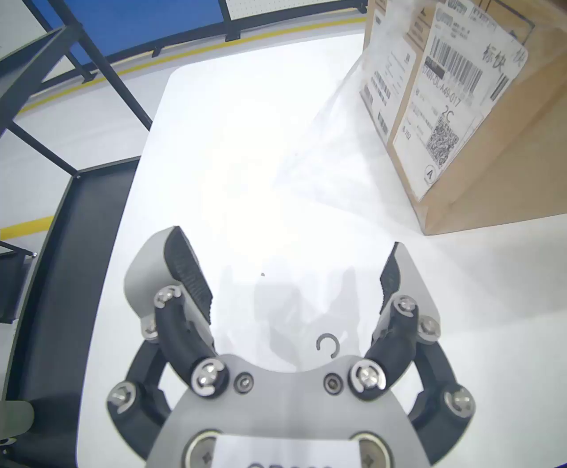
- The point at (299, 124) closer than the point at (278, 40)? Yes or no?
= yes
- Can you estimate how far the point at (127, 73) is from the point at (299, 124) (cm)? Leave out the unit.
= 263.2
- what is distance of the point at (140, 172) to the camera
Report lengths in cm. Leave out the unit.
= 28.7
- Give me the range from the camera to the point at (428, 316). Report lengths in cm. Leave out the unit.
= 8.1
